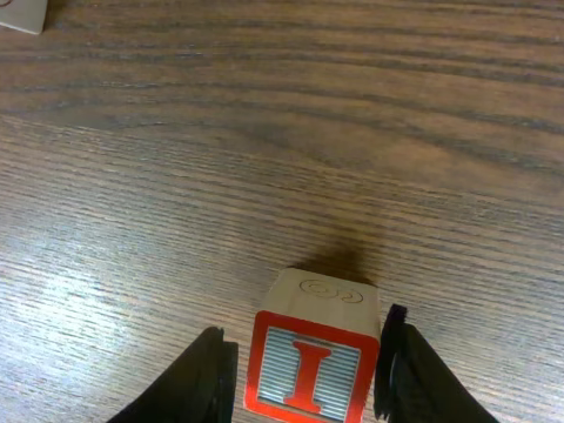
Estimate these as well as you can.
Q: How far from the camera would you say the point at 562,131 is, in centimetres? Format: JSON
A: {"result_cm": 10}
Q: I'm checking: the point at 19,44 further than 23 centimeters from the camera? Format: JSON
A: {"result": false}
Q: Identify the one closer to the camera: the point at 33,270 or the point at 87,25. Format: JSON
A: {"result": "point at 87,25"}
